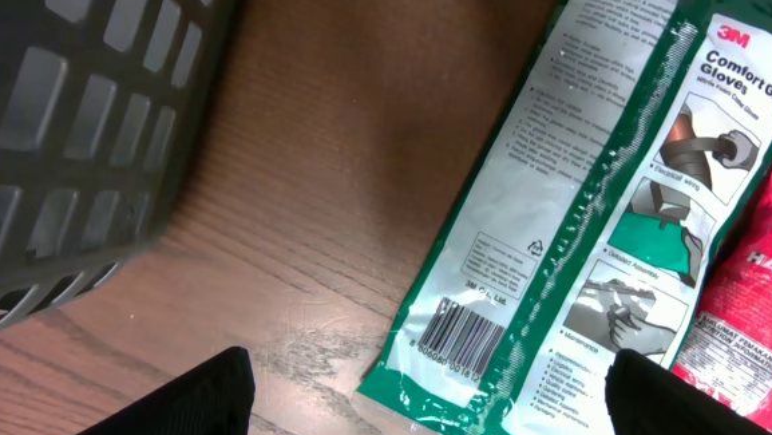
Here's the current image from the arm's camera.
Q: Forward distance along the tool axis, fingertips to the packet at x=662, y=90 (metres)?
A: 0.151 m
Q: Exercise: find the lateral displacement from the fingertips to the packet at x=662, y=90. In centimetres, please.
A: right by 11.8 cm
